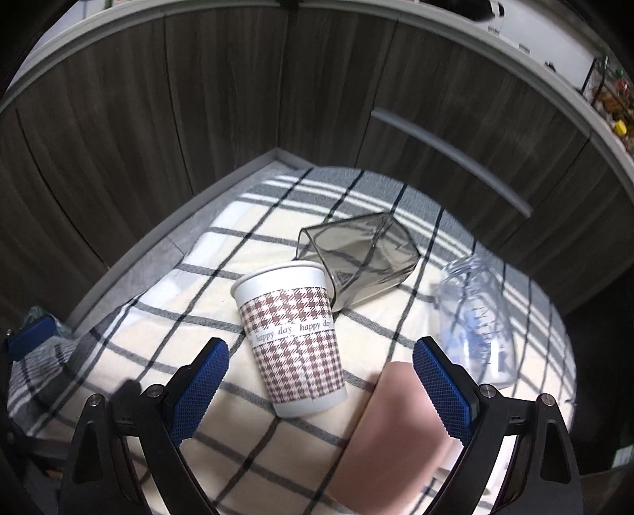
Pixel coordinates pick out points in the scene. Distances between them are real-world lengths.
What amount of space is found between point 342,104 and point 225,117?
0.389 m

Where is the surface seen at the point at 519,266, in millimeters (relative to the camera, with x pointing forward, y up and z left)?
(640, 18, -689)

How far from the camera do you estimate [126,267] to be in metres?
0.656

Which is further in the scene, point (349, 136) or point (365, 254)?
point (349, 136)

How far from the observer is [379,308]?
0.736ft

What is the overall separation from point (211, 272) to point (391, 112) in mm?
693

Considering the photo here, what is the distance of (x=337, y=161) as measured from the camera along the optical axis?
0.860 m

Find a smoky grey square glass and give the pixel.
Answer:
[357,257]

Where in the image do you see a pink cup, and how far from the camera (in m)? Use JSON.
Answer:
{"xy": [396, 428], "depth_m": 0.120}

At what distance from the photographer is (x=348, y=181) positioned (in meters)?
0.313

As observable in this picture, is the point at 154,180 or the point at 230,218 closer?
the point at 230,218

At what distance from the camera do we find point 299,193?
0.286 metres

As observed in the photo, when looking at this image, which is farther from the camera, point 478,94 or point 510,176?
point 510,176

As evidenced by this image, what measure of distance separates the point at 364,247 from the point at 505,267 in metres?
0.248

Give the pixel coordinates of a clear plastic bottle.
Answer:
[476,317]

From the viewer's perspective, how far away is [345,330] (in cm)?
20.8

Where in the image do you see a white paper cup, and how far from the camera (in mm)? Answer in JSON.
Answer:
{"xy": [291, 337], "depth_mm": 140}

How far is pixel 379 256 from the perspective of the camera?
194 mm

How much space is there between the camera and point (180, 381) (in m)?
0.073

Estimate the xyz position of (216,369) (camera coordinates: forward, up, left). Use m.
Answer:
(0.096, -0.044, 0.047)

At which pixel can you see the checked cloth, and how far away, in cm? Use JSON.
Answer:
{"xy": [159, 337], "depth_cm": 17.4}

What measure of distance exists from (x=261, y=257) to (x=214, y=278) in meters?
0.051
